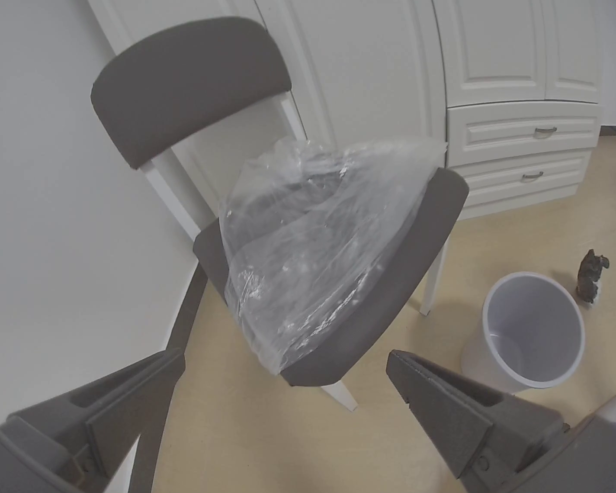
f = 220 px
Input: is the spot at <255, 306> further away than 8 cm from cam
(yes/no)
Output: Yes
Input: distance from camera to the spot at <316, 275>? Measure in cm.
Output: 19.4 cm
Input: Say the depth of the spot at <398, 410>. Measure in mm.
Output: 454 mm
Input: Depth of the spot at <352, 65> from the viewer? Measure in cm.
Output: 44.2 cm
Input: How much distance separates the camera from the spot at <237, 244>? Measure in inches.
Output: 9.0 in
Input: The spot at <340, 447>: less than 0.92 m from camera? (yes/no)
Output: Yes
